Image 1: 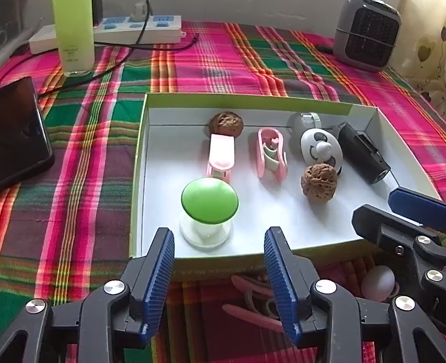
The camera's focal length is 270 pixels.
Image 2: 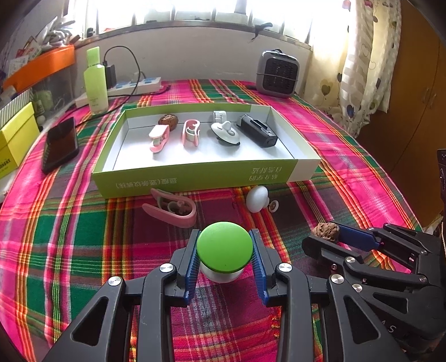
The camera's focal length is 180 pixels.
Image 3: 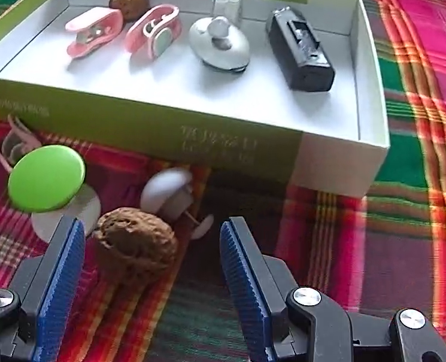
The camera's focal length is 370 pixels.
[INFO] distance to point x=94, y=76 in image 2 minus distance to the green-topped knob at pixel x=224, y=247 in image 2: 14.2 centimeters
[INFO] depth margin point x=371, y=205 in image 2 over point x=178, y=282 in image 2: 11.5 centimeters
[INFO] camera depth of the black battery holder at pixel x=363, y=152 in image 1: 22.4 centimeters
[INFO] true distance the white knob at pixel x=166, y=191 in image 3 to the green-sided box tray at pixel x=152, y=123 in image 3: 3.6 centimeters
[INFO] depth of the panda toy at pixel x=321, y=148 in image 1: 21.2 centimeters
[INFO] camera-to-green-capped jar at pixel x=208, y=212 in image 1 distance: 15.0 centimeters
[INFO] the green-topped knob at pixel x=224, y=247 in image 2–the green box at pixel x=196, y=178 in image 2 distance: 7.9 centimeters
